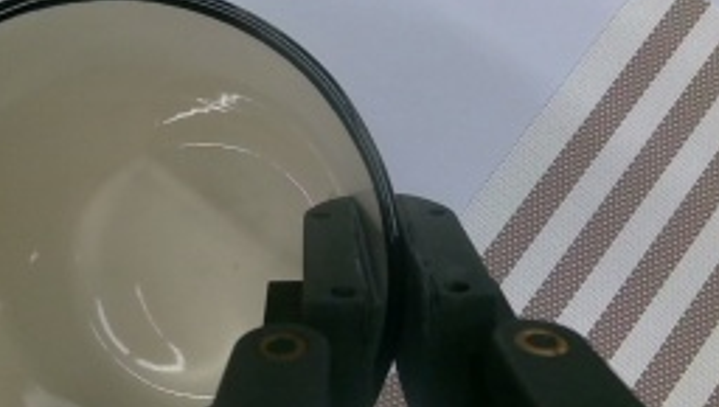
### Compute the depth of the spot at pixel (158,327) in camera coordinates. Measure in m.
0.139

### Compute the depth of the spot at pixel (32,110) in camera coordinates. Measure in m.
0.093

### Compute the depth of the spot at pixel (71,262) in camera coordinates. Measure in m.
0.123

### Compute the depth of the spot at pixel (408,23) in camera coordinates. Measure in m.
0.237

### Compute the depth of the spot at pixel (388,248) in camera coordinates. Measure in m.
0.093

